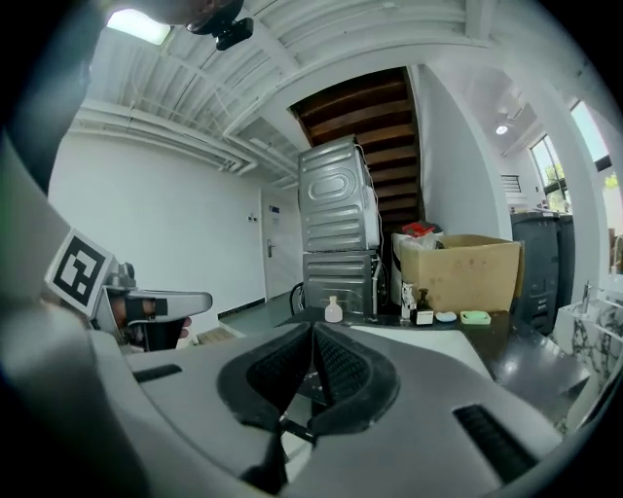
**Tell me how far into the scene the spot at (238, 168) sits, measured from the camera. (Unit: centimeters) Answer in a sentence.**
The camera is separated from the spot at (238, 168) by 206.7 centimeters.

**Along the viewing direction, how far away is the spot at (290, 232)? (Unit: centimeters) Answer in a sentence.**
In this image, the depth of the spot at (290, 232) is roughly 325.1 centimeters.

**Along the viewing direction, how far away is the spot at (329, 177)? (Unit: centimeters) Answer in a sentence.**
The spot at (329, 177) is at a depth of 98.8 centimeters.

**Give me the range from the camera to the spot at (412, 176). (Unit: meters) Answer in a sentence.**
In camera coordinates, the spot at (412, 176) has a depth of 1.619 meters.

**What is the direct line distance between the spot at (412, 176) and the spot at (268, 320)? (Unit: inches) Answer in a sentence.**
The straight-line distance between the spot at (412, 176) and the spot at (268, 320) is 107.5 inches.

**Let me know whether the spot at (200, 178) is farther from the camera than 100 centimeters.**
Yep

